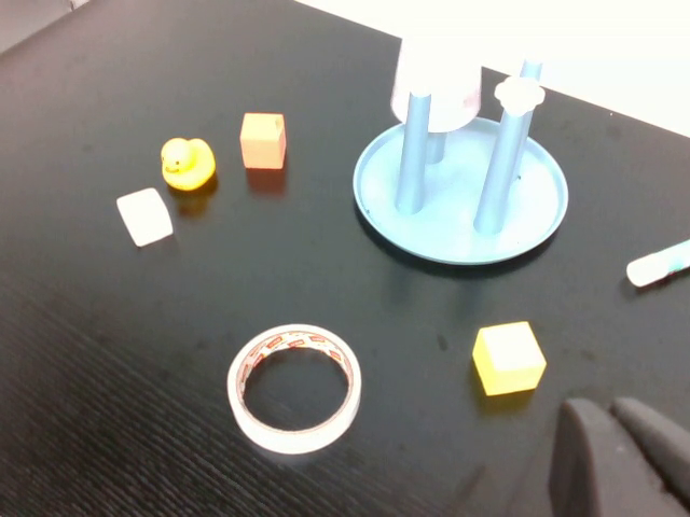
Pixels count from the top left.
<question>Left or right: which way does the yellow cube at pixel (507,354) travel to reach the orange block at pixel (262,137) in this shot?
A) right B) left</question>
<answer>B)</answer>
<question>Compared to the yellow cube at pixel (507,354), is the yellow rubber duck down or up on screen?
A) down B) up</question>
<answer>B)</answer>
<question>With fingers that open to 0.068 metres, is the yellow cube at pixel (507,354) too wide for the gripper to close around it?
A) Yes B) No</question>
<answer>B)</answer>
